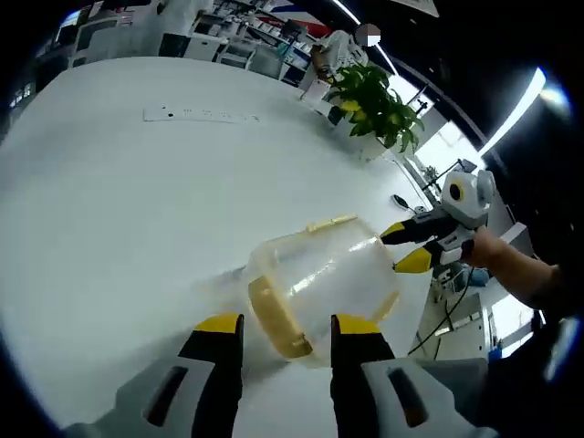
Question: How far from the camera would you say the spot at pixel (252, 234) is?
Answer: 9.0 inches

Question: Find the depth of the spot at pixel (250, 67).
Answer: 65.5 inches

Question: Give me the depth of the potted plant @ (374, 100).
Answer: 18.6 inches

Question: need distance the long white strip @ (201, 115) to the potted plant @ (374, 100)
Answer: 19.9 inches

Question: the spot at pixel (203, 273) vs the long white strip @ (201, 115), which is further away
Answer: the long white strip @ (201, 115)

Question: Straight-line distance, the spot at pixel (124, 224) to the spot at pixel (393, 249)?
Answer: 19.9 inches

